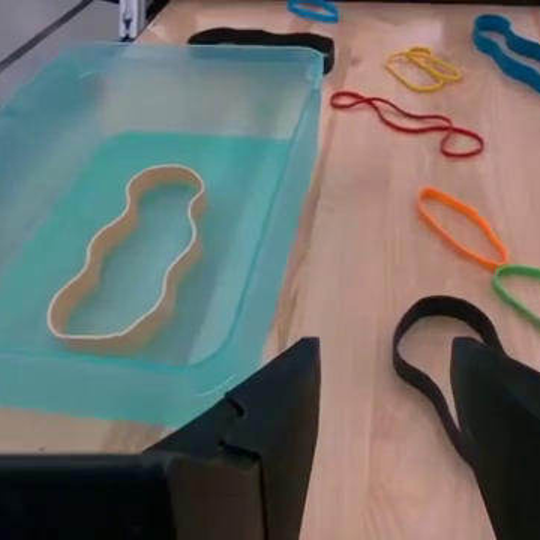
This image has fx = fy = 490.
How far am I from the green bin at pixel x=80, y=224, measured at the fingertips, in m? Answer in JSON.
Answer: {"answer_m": 0.276}
